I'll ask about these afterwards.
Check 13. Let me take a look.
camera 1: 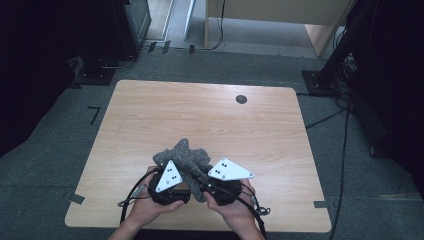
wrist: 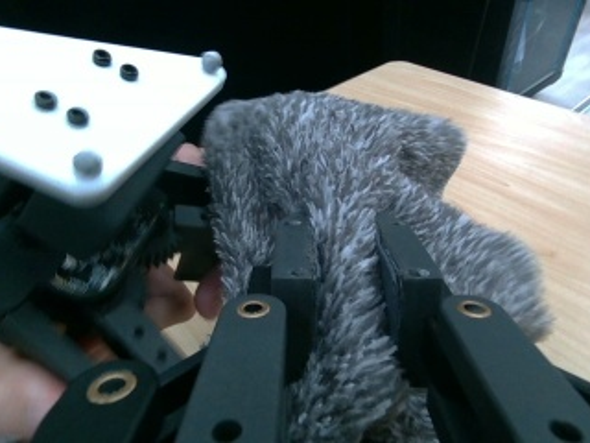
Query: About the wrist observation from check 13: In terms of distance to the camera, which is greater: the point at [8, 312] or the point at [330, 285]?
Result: The point at [8, 312] is the more distant one.
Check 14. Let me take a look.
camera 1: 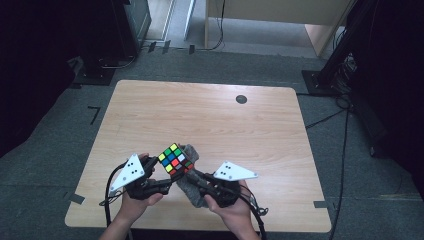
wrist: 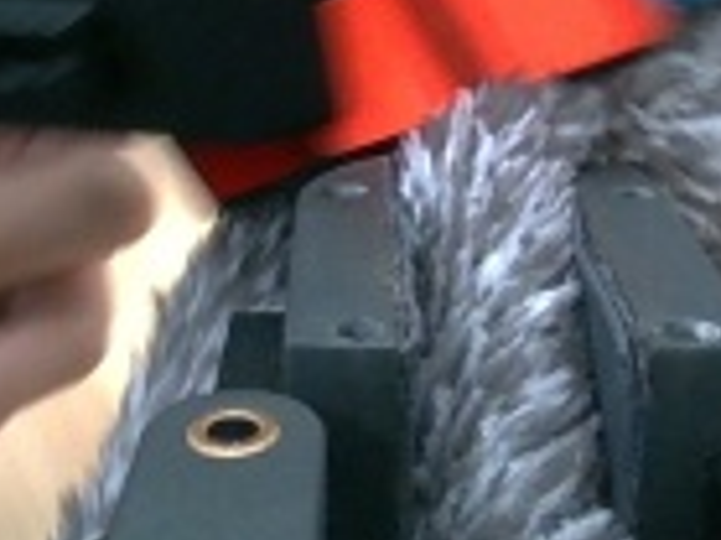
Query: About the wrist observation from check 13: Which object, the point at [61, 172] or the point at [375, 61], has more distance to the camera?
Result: The point at [375, 61], it's more distant.
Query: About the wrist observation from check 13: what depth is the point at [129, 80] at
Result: The point at [129, 80] sits about 9.7 centimeters away.
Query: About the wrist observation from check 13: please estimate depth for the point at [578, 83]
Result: 177.6 centimeters, roughly.
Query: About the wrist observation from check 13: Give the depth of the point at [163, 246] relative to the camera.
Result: Depth: 14.7 centimeters.
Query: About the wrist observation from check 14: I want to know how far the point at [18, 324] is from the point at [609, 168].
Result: Just about 12.2 centimeters.
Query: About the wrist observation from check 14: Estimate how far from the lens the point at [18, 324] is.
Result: Depth: 19.1 centimeters.
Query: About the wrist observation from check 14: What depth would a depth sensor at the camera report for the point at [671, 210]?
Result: 9.2 centimeters, roughly.
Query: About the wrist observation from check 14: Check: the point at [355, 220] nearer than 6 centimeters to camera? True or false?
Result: false
